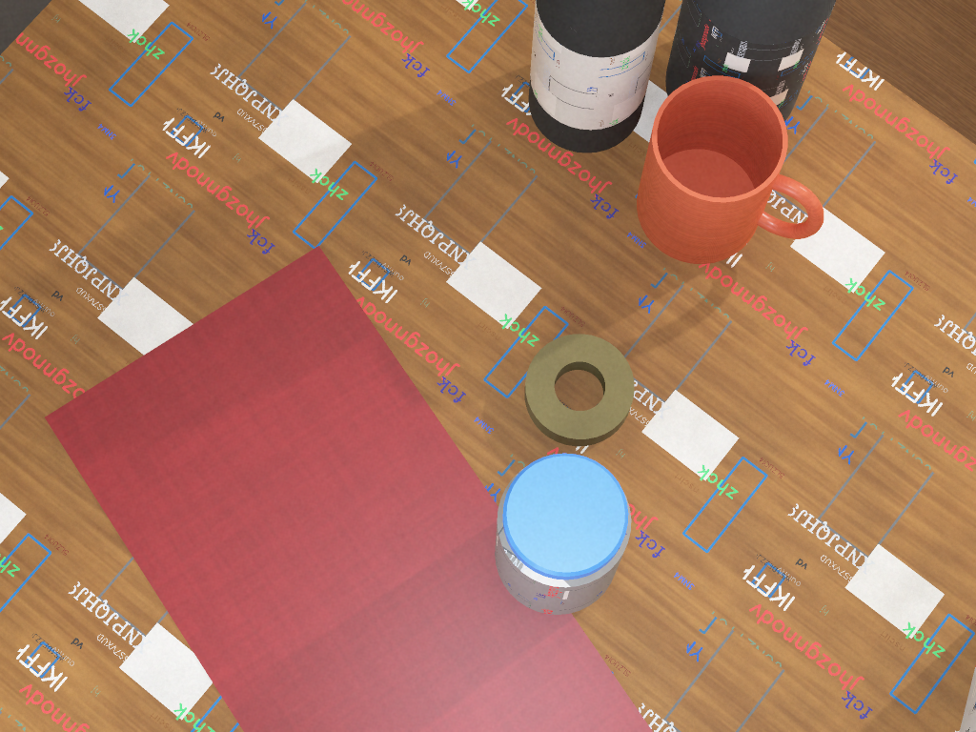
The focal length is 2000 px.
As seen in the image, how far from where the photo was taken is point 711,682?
48.15 inches

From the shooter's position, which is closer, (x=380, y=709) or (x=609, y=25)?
(x=609, y=25)

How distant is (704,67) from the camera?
122.7cm

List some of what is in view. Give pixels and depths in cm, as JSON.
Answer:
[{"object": "mug", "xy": [717, 159], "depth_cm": 131.1}]

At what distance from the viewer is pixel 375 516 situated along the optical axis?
1.248m

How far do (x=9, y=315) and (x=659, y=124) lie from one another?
43.1cm

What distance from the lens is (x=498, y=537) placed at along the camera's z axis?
3.762ft

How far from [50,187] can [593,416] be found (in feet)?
1.264

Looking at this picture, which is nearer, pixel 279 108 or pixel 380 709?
pixel 380 709

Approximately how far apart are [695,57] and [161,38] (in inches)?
14.23

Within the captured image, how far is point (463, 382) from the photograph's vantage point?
4.176 ft

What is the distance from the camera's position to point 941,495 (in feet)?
4.121

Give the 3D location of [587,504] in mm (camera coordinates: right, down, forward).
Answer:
(56, 77, 1120)

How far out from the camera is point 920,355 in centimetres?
128.0

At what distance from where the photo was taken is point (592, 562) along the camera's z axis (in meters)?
1.111

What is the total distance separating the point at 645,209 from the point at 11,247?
0.409m

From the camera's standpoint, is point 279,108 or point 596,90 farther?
point 279,108

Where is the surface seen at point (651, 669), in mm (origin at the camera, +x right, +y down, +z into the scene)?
(100, 185, 1225)
